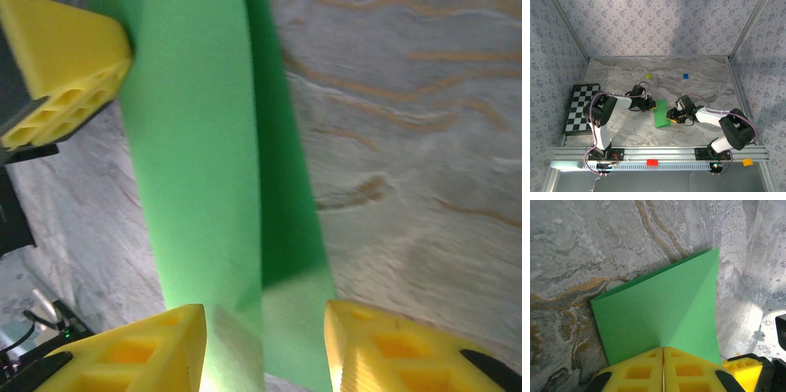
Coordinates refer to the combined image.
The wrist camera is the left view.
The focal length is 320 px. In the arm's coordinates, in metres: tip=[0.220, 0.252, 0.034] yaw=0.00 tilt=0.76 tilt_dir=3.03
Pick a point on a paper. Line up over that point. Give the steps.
Paper: at (204, 163)
Going straight down, the gripper lands at: (306, 285)
Offset right in the picture ≈ -0.046 m
Offset up in the picture ≈ 0.035 m
Picture right, in the arm's axes = (cos(yaw), sin(yaw)) = (cos(0.00), sin(0.00)) = (1.000, 0.000)
Picture up, in the arm's axes = (-sin(yaw), cos(yaw)) = (0.000, 1.000)
Move = offset right · picture right + offset up · picture up = -0.046 · (1.000, 0.000) + 0.035 · (0.000, 1.000) = (-0.046, 0.035) m
Goal = tip + move = (0.220, 0.252) + (-0.046, 0.035) = (0.174, 0.287) m
Length of the move = √((-0.046)² + 0.035²) = 0.058 m
Lined up before the move (within 0.02 m)? 0.058 ≥ 0.02, so no
